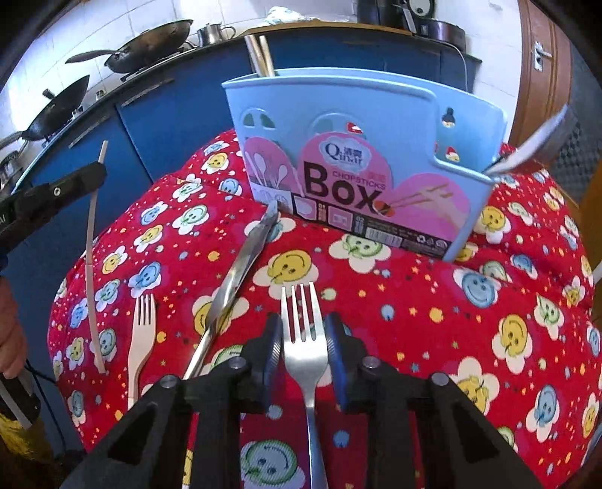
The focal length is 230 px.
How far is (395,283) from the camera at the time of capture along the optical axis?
0.134 meters

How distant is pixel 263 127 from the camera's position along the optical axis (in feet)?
0.442

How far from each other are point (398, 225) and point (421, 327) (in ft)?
0.220

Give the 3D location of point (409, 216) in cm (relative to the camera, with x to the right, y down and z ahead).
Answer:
(6.7, -2.8, 13.2)

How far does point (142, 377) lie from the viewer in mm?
114

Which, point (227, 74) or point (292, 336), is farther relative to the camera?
point (227, 74)

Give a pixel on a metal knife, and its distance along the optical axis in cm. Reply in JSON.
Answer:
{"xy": [237, 278], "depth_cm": 14.9}

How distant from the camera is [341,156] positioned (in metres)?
0.123

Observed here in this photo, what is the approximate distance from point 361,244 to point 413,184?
0.058 m

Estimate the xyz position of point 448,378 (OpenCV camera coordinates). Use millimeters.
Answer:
(54, 43, 64)

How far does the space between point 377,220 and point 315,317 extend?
0.076 meters

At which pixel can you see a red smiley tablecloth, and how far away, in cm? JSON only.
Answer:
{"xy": [433, 301], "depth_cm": 12.1}

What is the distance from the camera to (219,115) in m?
0.512

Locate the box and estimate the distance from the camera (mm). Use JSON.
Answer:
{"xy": [361, 158], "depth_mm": 117}

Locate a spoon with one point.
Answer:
(542, 143)

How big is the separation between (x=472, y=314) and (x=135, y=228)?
325 mm

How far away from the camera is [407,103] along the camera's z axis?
0.080m

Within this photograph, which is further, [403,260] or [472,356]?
[403,260]

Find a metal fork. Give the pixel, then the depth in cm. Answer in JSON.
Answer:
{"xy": [306, 339], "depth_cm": 11.7}

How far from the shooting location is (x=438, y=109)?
0.075 meters

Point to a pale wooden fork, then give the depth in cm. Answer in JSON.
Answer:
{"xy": [142, 339], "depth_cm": 13.1}

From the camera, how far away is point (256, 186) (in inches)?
7.33
